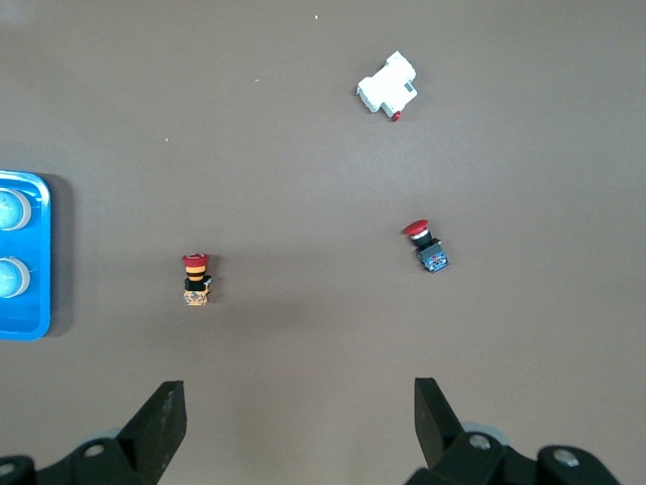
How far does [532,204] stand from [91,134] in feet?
2.291

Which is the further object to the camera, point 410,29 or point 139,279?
point 139,279

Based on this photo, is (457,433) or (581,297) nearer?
(457,433)

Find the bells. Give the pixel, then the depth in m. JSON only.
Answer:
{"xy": [8, 209], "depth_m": 0.585}

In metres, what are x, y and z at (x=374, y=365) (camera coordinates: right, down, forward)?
(0.082, 0.199, 0.643)

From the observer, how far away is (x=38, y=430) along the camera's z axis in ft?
2.179

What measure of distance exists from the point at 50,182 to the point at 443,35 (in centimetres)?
64.9

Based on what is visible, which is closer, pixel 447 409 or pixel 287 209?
pixel 447 409

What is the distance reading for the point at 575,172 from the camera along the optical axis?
60.2 cm

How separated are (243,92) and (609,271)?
64.1 cm

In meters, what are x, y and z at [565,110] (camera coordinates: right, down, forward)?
(0.367, -0.204, 0.591)

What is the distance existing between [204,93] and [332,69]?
0.653 ft

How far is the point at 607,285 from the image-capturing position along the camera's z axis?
62.2 centimetres

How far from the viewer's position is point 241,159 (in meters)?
0.606

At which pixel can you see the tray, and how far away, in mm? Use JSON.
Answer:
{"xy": [40, 253], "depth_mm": 625}

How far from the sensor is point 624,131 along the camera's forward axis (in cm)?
59.3

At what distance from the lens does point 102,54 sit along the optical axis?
23.23 inches

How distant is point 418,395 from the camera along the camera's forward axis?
0.140 m

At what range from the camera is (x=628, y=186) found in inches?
23.73
